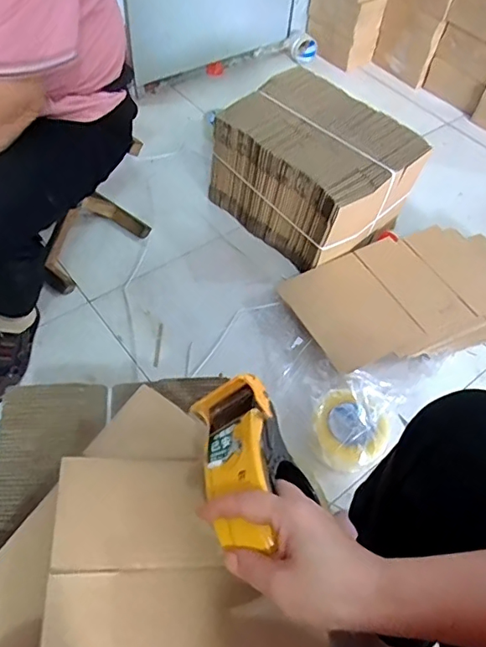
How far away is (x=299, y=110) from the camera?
3.662 ft

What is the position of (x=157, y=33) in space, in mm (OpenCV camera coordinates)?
(-234, -799, 1411)

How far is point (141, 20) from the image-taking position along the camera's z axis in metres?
1.36

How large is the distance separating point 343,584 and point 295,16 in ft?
5.73

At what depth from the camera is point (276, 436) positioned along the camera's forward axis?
476mm

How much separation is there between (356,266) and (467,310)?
0.24 meters

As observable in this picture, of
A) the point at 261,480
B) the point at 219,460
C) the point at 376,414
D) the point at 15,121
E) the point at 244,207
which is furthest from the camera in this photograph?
the point at 244,207

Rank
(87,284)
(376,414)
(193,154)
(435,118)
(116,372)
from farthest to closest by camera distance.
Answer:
(435,118) → (193,154) → (87,284) → (116,372) → (376,414)

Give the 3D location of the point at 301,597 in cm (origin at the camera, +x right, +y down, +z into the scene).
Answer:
(3.8, 17.9, 33.9)

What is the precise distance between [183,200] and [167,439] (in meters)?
0.81

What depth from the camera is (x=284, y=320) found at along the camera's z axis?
3.416 feet

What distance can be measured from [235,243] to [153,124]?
1.592 ft

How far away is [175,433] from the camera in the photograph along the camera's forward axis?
560 mm

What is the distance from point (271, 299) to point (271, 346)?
0.12 m

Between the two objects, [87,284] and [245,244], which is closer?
[87,284]

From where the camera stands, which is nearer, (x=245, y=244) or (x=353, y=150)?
(x=353, y=150)

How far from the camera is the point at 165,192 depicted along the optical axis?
126.7 cm

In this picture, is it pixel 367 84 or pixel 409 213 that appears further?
pixel 367 84

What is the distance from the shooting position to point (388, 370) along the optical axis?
0.96m

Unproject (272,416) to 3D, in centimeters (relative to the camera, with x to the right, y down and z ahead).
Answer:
(2.8, 8.7, 48.5)

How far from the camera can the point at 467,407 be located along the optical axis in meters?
0.49

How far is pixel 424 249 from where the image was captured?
1118mm

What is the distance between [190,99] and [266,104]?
56.6 centimetres
